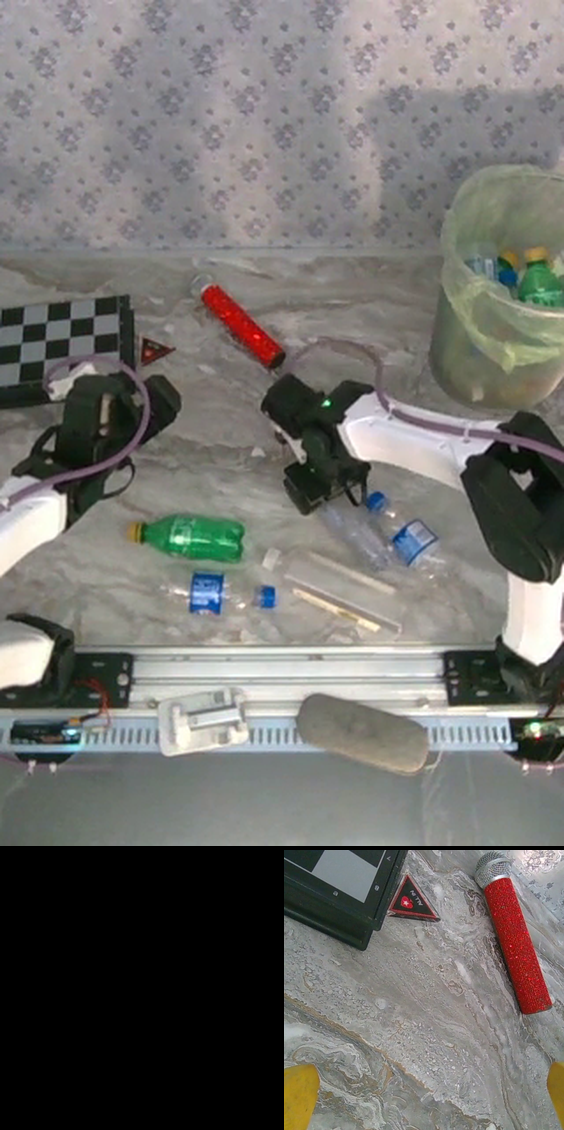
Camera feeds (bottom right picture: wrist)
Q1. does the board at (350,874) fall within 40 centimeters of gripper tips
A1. Yes

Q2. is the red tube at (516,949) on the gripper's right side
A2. Yes

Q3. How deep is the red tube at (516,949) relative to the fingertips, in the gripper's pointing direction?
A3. 9.0 inches

